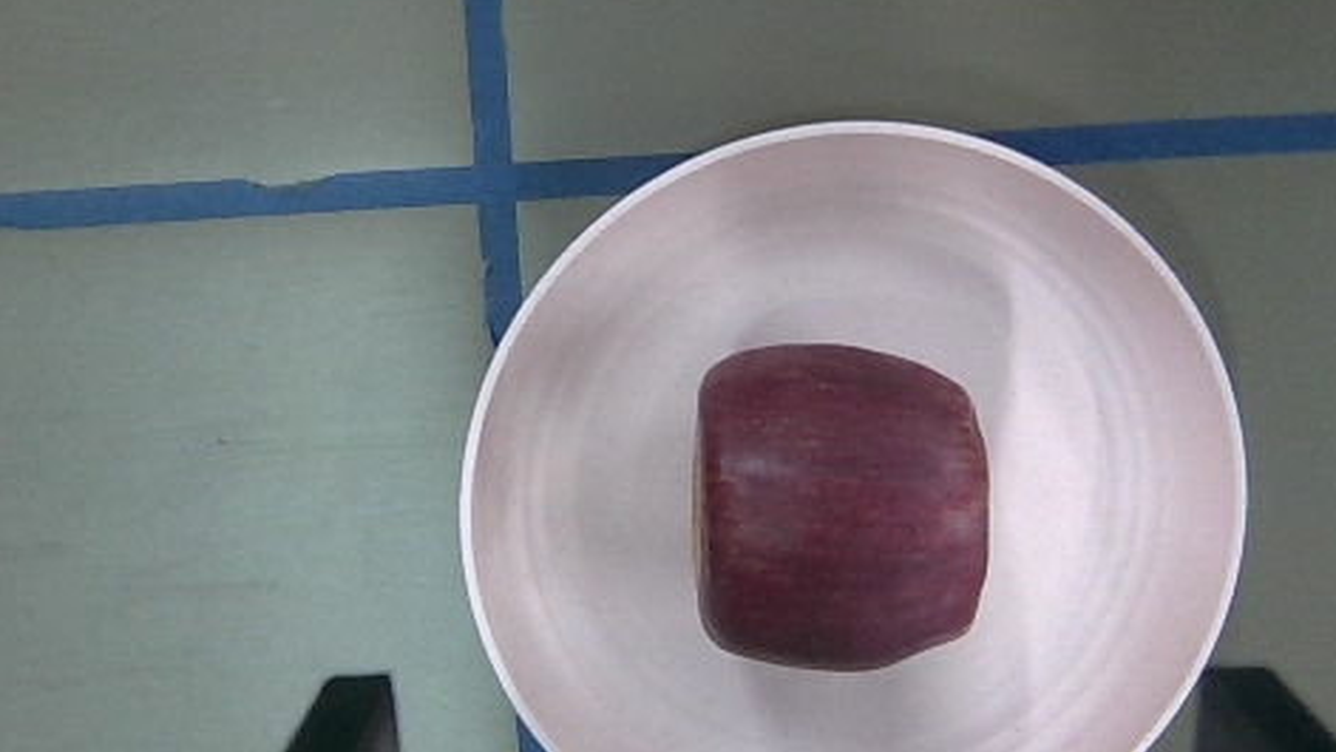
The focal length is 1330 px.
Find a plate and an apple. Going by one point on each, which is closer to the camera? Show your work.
Plate: at (931, 248), depth ~ 34.3 cm
Apple: at (841, 463), depth ~ 28.1 cm
Comparison: 28.1 < 34.3
Answer: apple
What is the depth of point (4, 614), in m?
0.366
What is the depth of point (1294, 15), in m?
0.341
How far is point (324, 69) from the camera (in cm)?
34.1
